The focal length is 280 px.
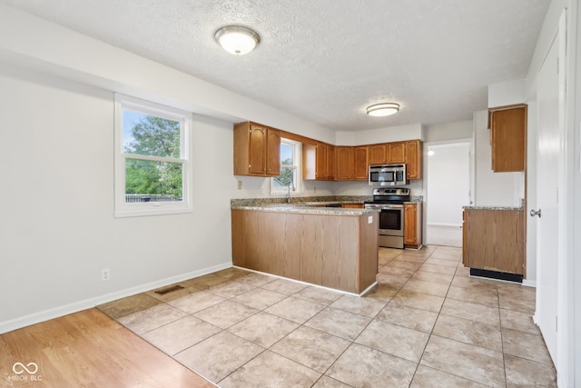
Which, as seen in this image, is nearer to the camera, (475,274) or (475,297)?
(475,297)

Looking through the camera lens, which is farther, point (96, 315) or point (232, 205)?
point (232, 205)

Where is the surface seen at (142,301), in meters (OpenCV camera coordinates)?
(-1.55, 1.13, 2.94)

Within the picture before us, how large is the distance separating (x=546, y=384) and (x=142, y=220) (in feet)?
12.1

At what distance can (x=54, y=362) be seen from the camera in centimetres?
191

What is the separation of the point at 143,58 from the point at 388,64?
2560 mm

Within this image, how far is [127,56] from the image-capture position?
9.02 feet

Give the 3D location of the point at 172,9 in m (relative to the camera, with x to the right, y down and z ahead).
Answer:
(-0.89, -1.39, 2.11)

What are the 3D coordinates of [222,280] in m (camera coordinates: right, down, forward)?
(-0.88, 1.13, 3.66)

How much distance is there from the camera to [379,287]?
3359 millimetres

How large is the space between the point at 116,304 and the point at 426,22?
12.6 feet

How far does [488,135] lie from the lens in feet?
13.9

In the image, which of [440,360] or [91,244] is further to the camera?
[91,244]

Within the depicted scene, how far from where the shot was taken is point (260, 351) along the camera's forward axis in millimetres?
2025

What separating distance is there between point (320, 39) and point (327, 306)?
252 centimetres

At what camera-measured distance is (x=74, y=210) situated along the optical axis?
2.69 metres

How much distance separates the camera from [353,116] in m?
5.13

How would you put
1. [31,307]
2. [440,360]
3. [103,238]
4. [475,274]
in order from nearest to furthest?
[440,360] < [31,307] < [103,238] < [475,274]

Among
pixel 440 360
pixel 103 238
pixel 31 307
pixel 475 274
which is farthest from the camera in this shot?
pixel 475 274

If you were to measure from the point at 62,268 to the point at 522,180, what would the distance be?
17.1 ft

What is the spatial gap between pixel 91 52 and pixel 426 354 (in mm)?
3683

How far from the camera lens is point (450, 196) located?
9.01 meters

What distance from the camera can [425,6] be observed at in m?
2.04
